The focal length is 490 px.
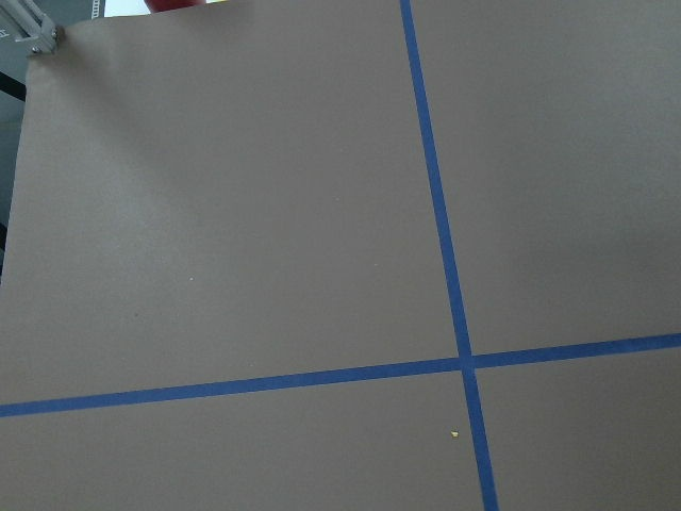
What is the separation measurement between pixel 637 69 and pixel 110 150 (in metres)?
0.492

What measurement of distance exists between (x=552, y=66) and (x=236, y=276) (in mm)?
341

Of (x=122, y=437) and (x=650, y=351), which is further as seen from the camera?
(x=122, y=437)

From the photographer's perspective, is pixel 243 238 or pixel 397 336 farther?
pixel 243 238

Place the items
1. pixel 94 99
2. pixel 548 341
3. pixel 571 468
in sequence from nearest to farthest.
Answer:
pixel 571 468 < pixel 548 341 < pixel 94 99

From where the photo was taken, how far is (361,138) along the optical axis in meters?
0.448

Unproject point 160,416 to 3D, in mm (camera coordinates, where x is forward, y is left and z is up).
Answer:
(390, 143, -125)

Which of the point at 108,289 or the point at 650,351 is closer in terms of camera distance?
the point at 650,351

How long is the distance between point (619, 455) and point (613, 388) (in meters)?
0.045

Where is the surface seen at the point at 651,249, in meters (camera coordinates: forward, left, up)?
(0.386, -0.243, 0.007)

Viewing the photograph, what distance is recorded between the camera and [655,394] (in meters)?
0.352

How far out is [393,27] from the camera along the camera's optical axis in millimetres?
484

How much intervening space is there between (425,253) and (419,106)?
0.142m

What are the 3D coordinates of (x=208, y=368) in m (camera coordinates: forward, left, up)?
(0.398, 0.107, -0.089)

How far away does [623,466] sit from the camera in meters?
0.341

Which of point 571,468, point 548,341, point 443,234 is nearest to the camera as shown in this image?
point 571,468

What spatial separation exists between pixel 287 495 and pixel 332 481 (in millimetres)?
34

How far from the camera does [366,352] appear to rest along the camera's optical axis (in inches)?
15.24

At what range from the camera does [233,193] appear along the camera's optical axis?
44.5 centimetres

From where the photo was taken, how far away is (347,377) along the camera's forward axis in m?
0.383

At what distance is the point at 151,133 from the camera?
1.562 feet

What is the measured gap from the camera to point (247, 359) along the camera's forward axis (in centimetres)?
39.6

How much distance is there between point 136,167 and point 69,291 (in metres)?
0.127
